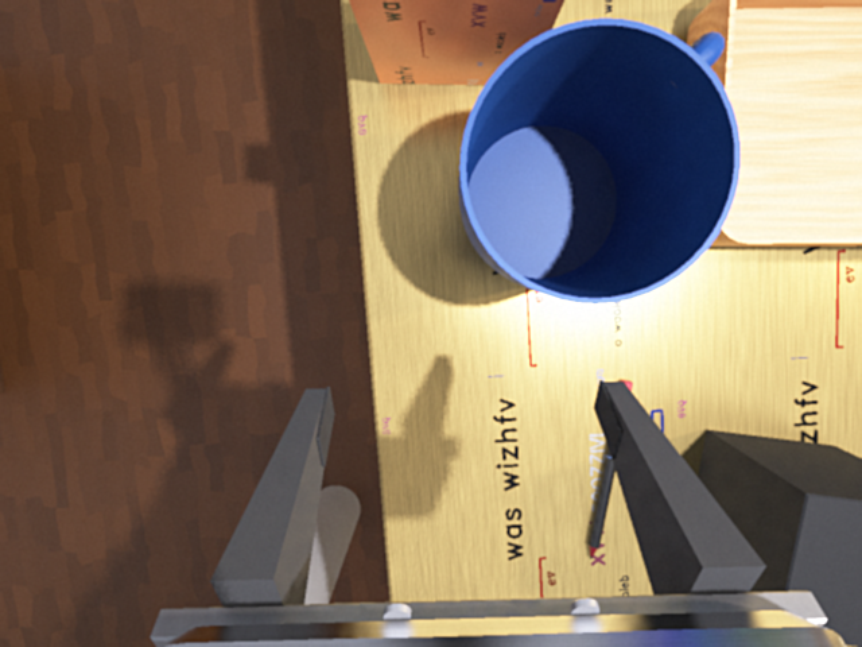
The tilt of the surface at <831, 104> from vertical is 90°.
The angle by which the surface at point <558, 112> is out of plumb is 4°.
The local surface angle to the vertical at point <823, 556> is 90°.
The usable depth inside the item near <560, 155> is 0.112 meters.
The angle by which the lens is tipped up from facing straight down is 7°.
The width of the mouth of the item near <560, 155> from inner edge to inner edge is 0.090 meters.
